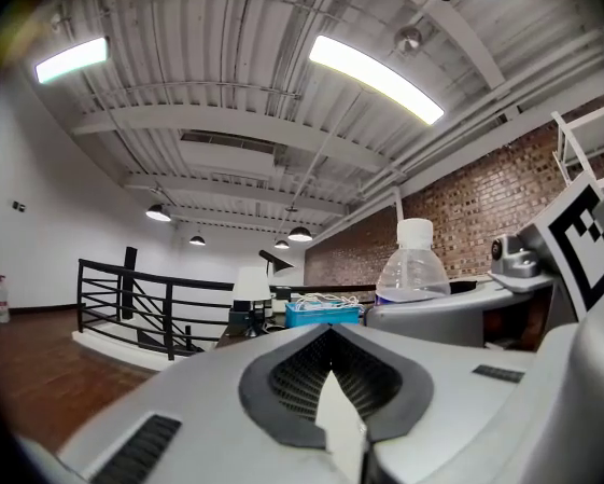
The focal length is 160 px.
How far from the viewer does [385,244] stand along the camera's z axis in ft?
8.133

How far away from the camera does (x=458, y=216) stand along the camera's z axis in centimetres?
136.1

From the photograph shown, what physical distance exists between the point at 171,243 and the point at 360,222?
549.2 centimetres

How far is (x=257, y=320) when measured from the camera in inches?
37.55

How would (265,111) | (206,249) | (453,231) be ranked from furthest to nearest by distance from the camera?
1. (206,249)
2. (265,111)
3. (453,231)

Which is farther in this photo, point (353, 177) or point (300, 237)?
point (300, 237)

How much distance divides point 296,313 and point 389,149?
95.12 inches

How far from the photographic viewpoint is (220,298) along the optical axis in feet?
15.329

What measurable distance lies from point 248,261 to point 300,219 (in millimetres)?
2142

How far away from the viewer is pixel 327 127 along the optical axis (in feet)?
5.875

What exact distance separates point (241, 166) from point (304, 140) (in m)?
0.974

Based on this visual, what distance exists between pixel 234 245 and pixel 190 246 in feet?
4.642

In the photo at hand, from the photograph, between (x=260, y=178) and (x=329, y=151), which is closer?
(x=329, y=151)

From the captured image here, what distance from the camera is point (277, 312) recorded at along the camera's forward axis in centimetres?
122.9

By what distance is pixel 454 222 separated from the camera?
1.397 metres

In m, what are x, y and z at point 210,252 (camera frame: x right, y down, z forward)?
(-2.875, 0.328, 4.812)

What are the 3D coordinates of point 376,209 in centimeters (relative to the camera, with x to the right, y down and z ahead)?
(136.8, -60.9, 278.3)

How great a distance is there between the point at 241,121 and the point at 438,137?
89.67 inches

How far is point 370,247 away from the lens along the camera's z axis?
111.53 inches

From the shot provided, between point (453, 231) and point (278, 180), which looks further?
point (278, 180)

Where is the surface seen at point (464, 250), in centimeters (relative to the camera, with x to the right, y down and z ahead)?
(175.4, 9.0, 126.0)

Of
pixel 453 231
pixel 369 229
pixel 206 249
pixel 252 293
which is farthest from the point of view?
pixel 206 249

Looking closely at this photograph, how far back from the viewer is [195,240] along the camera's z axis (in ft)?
14.154
